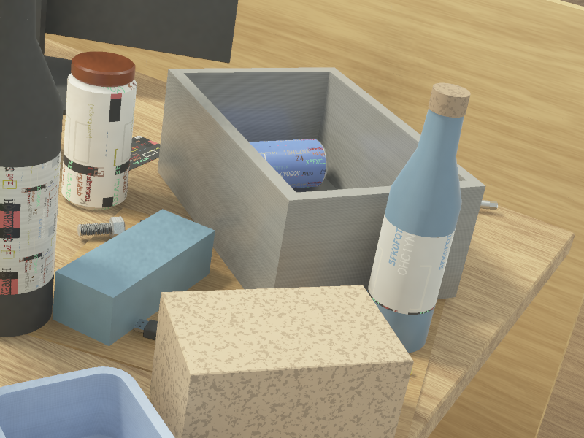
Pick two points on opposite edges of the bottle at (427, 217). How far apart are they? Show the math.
True size ≈ 5.8 cm
Edge pixels: (386, 207), (455, 224)
Size in pixels = √((455 - 386)² + (224 - 207)²) = 71 px
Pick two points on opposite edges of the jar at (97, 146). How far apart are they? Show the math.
True size ≈ 15.6 cm
Edge pixels: (94, 209), (103, 52)
Size in pixels = √((103 - 94)² + (209 - 52)²) = 157 px
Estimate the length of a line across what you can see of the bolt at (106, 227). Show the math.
True size ≈ 4.3 cm
Edge pixels: (79, 234), (124, 224)
Size in pixels = √((124 - 79)² + (234 - 224)²) = 46 px
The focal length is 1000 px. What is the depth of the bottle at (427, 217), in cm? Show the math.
Depth = focal length × true size / size in pixels = 1000 × 5.8 / 71 = 81.7 cm
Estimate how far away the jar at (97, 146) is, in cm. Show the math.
Depth = focal length × true size / size in pixels = 1000 × 15.6 / 157 = 99.4 cm
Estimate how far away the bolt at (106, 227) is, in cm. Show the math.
Depth = focal length × true size / size in pixels = 1000 × 4.3 / 46 = 93.5 cm
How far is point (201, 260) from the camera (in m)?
0.906
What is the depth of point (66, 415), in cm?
68.8
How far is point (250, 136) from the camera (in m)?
1.121
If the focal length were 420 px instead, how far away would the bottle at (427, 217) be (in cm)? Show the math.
Depth = focal length × true size / size in pixels = 420 × 5.8 / 71 = 34.3 cm
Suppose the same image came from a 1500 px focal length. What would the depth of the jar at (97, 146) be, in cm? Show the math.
Depth = focal length × true size / size in pixels = 1500 × 15.6 / 157 = 149.0 cm
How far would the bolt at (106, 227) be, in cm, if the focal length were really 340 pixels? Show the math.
Depth = focal length × true size / size in pixels = 340 × 4.3 / 46 = 31.8 cm
